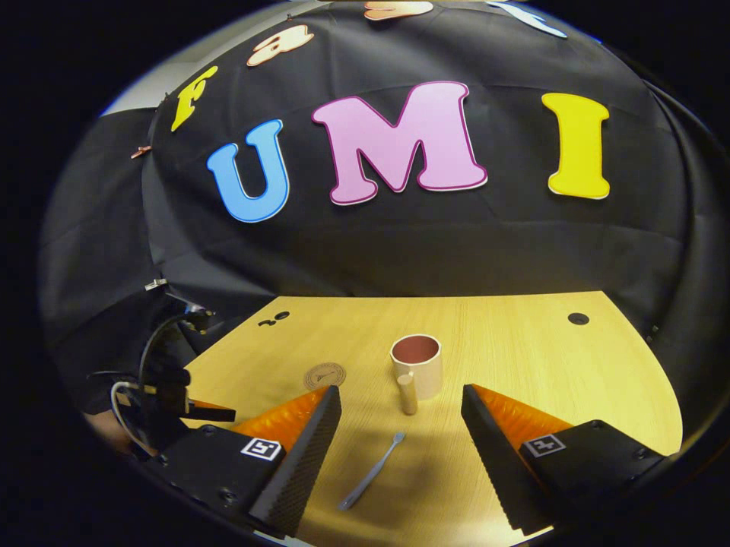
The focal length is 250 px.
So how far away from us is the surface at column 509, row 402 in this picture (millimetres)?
99

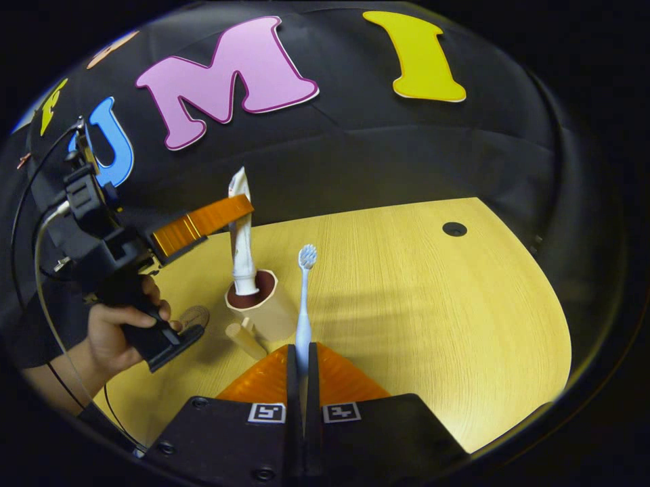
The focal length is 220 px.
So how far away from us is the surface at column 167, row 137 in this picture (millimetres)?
358

